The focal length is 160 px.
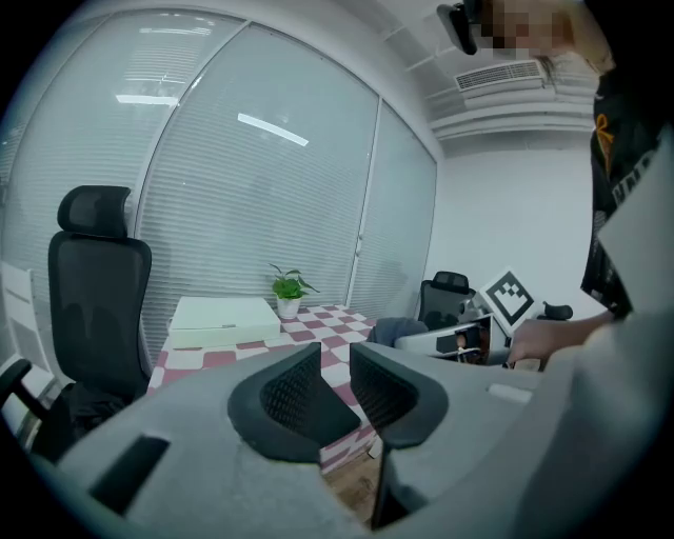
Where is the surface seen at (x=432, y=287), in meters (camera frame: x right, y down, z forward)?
(0.899, 0.190, 1.360)

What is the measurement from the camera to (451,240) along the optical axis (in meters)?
1.458

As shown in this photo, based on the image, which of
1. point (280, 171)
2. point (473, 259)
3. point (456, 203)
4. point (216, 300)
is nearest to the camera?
point (216, 300)

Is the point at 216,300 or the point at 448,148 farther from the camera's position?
the point at 448,148

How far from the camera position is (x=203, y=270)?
53.3 centimetres

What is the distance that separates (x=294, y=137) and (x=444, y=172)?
1.842m

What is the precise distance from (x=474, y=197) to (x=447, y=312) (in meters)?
1.259

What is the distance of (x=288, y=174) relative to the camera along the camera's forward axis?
0.664 m

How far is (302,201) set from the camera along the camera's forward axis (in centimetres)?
73.2

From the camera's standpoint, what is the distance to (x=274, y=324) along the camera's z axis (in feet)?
1.514

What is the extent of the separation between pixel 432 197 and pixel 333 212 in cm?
136.0

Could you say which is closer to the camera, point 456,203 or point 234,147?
point 234,147

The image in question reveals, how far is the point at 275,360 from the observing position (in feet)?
0.260

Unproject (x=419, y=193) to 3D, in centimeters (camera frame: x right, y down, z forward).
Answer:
(79.4, -71.7, 134.3)

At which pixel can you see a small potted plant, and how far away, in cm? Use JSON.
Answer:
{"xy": [288, 290], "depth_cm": 61.5}

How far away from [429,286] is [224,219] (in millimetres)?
1610

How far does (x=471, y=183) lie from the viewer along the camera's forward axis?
1332 millimetres

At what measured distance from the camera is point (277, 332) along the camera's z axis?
0.472 meters
